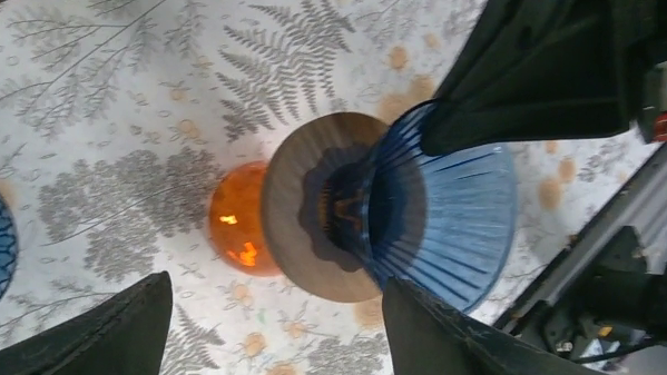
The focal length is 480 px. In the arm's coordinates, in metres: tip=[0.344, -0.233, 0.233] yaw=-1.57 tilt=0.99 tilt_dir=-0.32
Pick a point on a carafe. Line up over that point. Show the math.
Carafe: at (238, 219)
Going straight down, the gripper lands at: (151, 266)
Offset right in the picture ≈ 0.058 m
Offset up in the picture ≈ 0.034 m
Picture right, in the arm's axes = (cos(yaw), sin(yaw)) = (cos(-1.57), sin(-1.57)) = (0.001, -1.000)
Picture up, in the arm's axes = (-sin(yaw), cos(yaw)) = (1.000, 0.001)
Move = offset right * picture right + offset up * picture up = 0.058 * (0.001, -1.000) + 0.034 * (1.000, 0.001) = (0.034, -0.058) m
Target = tip + move = (0.344, -0.233) + (0.034, -0.058) = (0.378, -0.291) m
Length of the move = sqrt(0.034^2 + (-0.058)^2) = 0.067 m
Lined up to begin with (within 0.02 m)? 0.067 >= 0.02, so no
